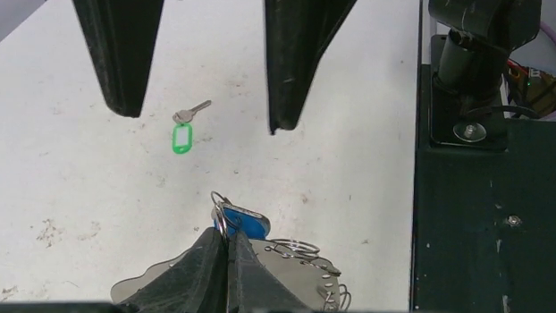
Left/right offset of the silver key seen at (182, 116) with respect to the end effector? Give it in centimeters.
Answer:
7.0cm left
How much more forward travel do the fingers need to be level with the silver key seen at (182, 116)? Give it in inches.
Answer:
~11.7in
